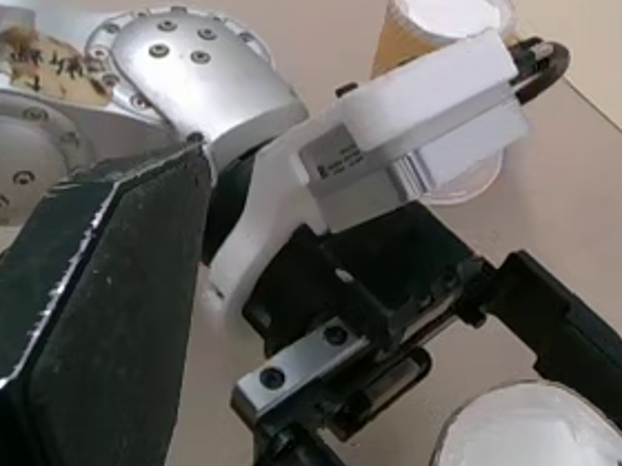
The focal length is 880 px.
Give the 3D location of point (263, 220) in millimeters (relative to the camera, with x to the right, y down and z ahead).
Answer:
(-11, -4, 223)

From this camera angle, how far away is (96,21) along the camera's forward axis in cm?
26.0

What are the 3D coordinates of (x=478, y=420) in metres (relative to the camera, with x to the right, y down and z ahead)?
(0.042, 0.046, 0.223)

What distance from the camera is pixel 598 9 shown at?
1.656ft

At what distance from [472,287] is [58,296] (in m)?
0.189

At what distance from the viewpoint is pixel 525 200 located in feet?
1.289

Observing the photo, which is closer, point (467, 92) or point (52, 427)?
point (52, 427)

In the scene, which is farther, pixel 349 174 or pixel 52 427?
pixel 349 174

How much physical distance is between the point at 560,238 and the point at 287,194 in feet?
0.651

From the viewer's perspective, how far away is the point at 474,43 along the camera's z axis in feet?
0.629

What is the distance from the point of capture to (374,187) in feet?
0.661

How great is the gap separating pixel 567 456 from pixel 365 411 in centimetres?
5.4

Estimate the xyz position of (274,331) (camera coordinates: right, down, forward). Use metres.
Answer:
(-0.009, 0.025, 0.235)

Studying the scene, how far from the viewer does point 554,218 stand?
15.17 inches

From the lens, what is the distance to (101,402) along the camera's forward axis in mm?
72

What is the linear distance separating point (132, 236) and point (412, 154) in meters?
0.121

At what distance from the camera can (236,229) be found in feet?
0.759

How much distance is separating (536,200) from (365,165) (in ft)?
0.708

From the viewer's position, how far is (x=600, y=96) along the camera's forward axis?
0.447m
